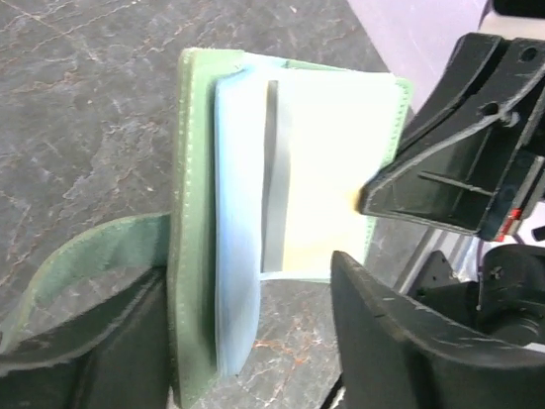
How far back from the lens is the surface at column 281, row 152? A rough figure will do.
Looks like 171 millimeters.
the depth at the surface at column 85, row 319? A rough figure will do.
Estimated at 89 millimeters.
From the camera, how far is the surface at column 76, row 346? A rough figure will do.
Somewhere near 74 millimeters.
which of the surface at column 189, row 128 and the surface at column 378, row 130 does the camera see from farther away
The farther one is the surface at column 378, row 130.
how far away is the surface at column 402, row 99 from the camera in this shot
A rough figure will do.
184 millimeters.
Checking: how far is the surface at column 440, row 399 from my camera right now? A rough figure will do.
Approximately 58 millimeters.
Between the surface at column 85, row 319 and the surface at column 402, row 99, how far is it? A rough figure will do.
About 151 millimeters, straight-line.
